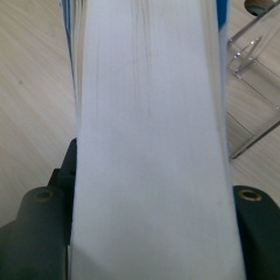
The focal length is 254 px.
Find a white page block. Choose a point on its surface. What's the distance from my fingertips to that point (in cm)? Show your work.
Where the fingertips would meet: at (127, 159), depth ≈ 11.2 cm
White page block: at (153, 134), depth ≈ 7.5 cm
Forward = object depth - fingertip depth = 7.5 - 11.2 = -3.7 cm
Right of the fingertips ≈ 0.5 cm
Down from the fingertips ≈ -1.0 cm
Distance = √(forward² + right² + down²) = √((-3.7)² + 0.5² + (-1.0)²) = 3.9 cm
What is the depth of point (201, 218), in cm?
6.6
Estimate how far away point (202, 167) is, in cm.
7.1
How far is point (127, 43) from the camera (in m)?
0.09
